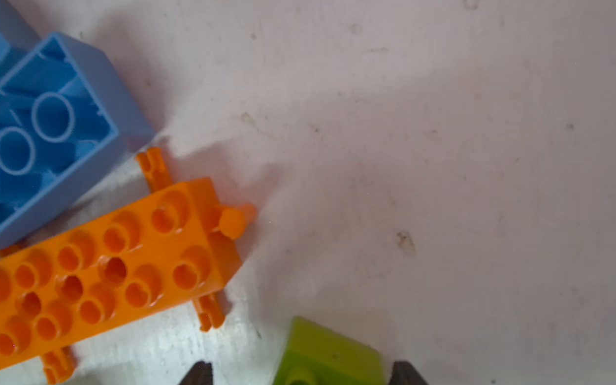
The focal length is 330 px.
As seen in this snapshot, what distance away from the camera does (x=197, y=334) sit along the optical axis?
0.12 metres

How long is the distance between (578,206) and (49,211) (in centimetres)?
17.2

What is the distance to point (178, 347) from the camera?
12.1cm

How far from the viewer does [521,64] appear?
102 mm

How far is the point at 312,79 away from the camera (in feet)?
0.35

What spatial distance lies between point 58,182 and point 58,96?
2.4 centimetres

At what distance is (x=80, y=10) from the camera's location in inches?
4.40

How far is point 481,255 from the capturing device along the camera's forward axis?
0.357 feet

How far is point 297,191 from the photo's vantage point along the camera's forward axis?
0.367 ft

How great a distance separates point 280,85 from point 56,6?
8.2 cm

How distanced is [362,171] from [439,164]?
0.03 m

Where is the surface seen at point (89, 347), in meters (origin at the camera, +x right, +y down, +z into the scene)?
(-0.084, 0.055, 0.125)

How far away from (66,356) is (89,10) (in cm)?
11.7

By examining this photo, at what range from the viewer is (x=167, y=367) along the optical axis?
123 millimetres

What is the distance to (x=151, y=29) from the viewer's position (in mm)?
110

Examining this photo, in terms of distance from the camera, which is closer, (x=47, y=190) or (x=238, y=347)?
(x=47, y=190)

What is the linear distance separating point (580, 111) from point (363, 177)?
0.07 metres

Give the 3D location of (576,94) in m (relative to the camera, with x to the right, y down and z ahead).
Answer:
(0.081, -0.028, 0.102)

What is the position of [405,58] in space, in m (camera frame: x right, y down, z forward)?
(0.030, -0.039, 0.105)
